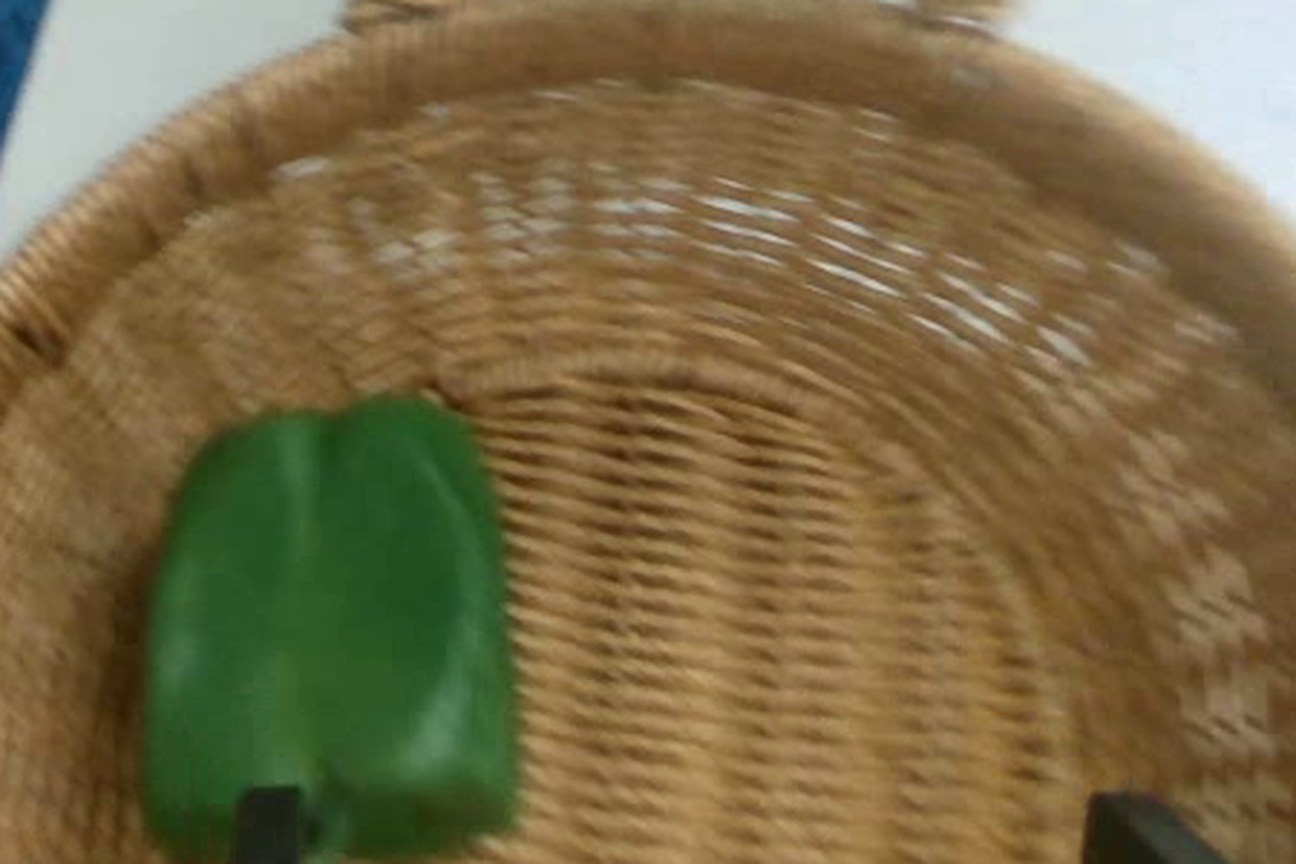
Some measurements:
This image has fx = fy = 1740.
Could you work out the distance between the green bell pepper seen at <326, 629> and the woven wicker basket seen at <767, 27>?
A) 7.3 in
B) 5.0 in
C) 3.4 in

B

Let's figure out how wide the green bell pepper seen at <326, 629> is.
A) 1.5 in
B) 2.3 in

B

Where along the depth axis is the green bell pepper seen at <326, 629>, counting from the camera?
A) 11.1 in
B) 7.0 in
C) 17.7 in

A

